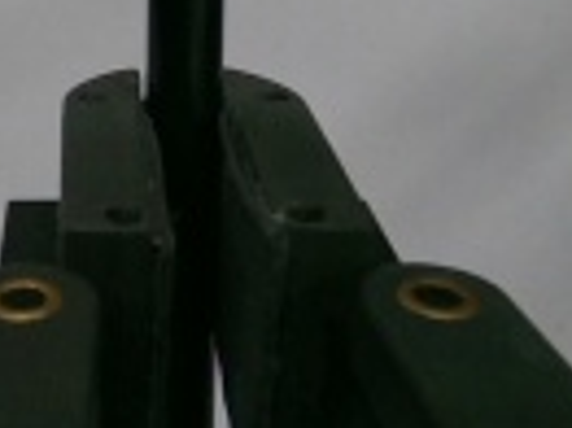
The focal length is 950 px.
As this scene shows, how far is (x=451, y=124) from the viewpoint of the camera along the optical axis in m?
0.227

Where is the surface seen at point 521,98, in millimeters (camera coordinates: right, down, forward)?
(53, -27, 234)

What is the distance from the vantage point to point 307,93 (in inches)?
8.90

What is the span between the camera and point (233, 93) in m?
0.089

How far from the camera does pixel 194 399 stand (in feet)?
0.285

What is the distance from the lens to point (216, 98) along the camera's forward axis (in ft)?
0.281

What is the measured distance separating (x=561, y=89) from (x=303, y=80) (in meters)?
0.059

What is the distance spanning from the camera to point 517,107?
0.762 feet

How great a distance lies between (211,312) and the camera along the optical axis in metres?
0.088

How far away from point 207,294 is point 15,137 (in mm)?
134

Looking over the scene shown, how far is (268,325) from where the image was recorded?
76 mm

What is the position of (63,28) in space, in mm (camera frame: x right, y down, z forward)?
(-55, -46, 227)

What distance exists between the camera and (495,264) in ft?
0.687

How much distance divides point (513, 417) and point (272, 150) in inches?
1.22

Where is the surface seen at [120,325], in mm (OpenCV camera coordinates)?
(-13, 8, 72)
